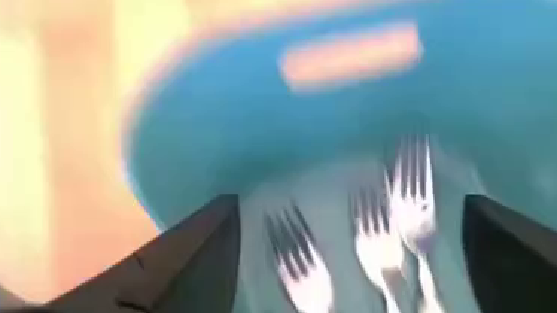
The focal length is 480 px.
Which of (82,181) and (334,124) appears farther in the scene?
(82,181)

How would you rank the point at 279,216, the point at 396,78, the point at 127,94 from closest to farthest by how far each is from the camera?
the point at 396,78 → the point at 279,216 → the point at 127,94

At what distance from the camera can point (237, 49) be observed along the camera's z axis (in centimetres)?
17.4

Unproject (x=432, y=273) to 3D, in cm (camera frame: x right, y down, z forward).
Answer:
(8.0, 6.1, 25.0)

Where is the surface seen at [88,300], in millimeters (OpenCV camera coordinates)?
(-24, 18, 64)

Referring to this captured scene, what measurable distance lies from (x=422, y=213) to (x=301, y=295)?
0.078 metres

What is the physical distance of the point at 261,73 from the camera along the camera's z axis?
0.624 feet

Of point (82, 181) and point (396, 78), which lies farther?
point (82, 181)

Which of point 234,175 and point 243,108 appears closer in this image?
point 243,108

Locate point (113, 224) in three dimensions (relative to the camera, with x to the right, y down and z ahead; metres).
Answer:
(-0.086, 0.035, 0.262)

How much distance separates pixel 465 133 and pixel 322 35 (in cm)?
12.1

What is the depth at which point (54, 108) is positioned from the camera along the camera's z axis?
0.288 m

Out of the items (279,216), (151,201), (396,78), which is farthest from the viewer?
(279,216)

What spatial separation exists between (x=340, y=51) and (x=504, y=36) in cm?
11.6

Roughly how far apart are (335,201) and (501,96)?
0.331 feet

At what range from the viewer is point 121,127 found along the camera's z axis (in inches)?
11.12

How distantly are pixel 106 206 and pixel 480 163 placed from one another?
20.6 centimetres

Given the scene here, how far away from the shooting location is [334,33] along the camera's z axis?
0.182 m

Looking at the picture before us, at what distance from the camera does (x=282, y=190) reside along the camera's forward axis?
0.876 ft

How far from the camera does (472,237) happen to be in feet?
0.318

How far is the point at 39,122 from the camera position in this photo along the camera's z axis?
284 mm

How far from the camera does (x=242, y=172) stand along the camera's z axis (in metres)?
0.246

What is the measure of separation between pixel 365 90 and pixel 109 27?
176 mm
